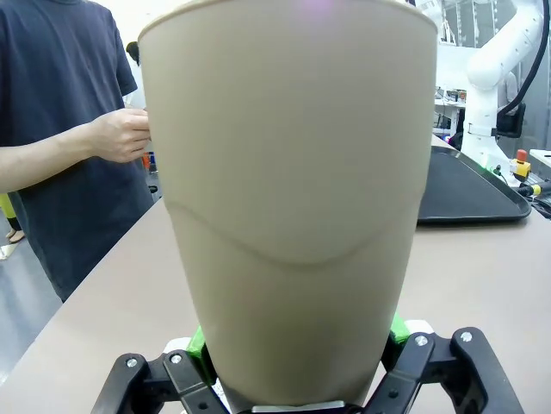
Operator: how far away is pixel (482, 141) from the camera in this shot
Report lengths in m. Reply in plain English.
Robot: In camera coordinates, pixel (482, 141) has a depth of 0.785 metres.
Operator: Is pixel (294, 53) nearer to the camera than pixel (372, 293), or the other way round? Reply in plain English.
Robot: Comparing pixel (372, 293) with pixel (294, 53), the nearer to the camera is pixel (294, 53).
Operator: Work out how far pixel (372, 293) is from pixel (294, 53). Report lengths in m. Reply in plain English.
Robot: The straight-line distance between pixel (372, 293) and pixel (294, 53) is 0.056 metres.
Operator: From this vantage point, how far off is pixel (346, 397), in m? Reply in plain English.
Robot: Pixel (346, 397) lies at roughly 0.092 metres from the camera.
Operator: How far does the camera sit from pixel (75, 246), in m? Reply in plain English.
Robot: In this image, the depth of pixel (75, 246) is roughly 0.490 metres.
